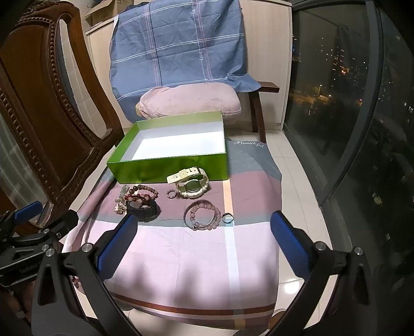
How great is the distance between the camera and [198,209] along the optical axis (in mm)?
295

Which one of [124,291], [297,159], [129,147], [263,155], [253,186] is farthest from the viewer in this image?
[297,159]

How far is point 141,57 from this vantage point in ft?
2.712

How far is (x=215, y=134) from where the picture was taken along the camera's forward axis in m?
0.467

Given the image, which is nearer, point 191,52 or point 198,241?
point 198,241

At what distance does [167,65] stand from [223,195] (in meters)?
0.972

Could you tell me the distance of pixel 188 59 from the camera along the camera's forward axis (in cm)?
86.6

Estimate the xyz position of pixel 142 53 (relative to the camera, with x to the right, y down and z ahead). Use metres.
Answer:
(-0.415, -0.776, 0.809)

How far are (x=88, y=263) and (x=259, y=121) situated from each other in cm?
103.3

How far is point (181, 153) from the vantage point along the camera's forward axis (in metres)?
0.426

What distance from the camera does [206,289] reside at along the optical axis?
0.606 ft

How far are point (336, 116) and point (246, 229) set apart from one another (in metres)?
0.771

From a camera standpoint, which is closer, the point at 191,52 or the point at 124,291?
the point at 124,291

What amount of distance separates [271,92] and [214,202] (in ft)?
2.759

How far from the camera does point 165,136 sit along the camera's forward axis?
49.7 cm

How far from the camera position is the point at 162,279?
19.8 cm

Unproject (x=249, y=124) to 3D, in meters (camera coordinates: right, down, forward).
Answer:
(0.369, -0.357, 1.245)
